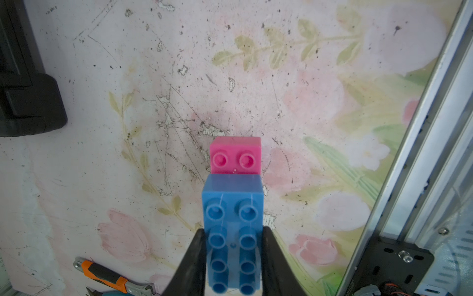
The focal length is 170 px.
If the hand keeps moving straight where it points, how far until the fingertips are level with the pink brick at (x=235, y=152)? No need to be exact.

3 centimeters

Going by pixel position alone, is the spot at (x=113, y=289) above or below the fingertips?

Below

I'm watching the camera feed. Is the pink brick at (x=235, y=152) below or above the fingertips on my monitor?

Above

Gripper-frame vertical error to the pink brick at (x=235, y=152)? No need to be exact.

4 centimeters up

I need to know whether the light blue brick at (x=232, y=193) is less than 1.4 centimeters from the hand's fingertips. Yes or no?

No

